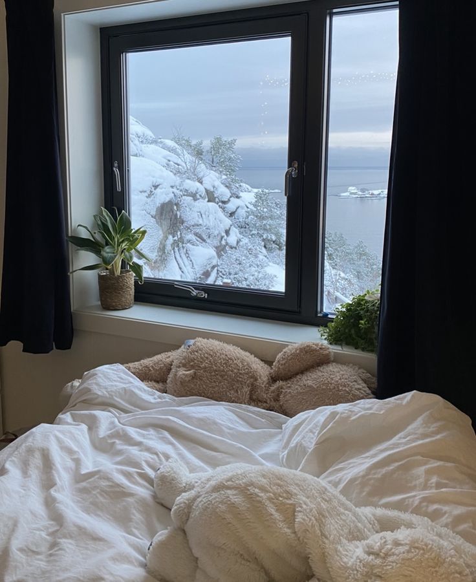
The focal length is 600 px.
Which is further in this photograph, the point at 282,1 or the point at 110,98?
the point at 110,98

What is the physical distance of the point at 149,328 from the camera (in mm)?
2299

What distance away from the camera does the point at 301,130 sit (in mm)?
2143

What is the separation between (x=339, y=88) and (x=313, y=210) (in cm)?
43

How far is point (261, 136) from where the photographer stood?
2.26 meters

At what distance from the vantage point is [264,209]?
2307mm

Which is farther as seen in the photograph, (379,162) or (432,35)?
(379,162)

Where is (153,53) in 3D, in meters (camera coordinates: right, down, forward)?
(-0.34, -0.96, 2.43)

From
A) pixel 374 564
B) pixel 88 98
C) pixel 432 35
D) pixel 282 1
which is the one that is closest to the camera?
pixel 374 564

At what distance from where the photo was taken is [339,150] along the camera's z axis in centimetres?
213

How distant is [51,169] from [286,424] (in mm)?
1334

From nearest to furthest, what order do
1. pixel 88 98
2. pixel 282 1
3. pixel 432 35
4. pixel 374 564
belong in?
1. pixel 374 564
2. pixel 432 35
3. pixel 282 1
4. pixel 88 98

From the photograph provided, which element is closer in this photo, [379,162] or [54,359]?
[379,162]

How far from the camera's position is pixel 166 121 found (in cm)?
246

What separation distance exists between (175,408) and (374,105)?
1.21 m

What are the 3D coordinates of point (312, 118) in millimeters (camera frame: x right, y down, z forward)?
(263, -607, 2111)

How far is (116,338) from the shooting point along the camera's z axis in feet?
7.93

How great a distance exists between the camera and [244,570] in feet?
3.52

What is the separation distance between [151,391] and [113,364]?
32 centimetres

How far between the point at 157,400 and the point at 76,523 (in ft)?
2.09

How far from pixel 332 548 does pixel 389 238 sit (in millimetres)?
988

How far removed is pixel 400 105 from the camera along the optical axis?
5.49 ft

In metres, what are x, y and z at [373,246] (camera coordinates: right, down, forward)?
(0.48, -0.16, 2.12)
